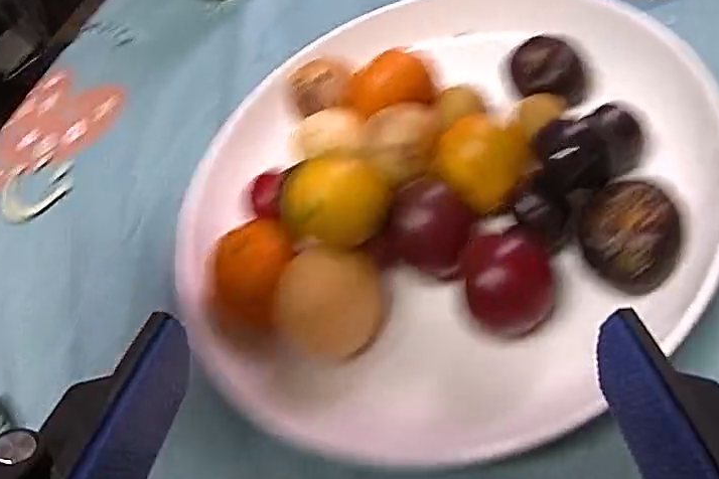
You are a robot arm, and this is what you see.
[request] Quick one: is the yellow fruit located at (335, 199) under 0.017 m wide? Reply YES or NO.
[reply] NO
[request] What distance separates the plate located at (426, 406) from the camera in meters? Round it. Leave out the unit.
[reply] 0.22
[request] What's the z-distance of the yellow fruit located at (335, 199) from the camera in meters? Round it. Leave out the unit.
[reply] 0.23
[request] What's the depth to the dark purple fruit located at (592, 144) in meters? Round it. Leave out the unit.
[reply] 0.24
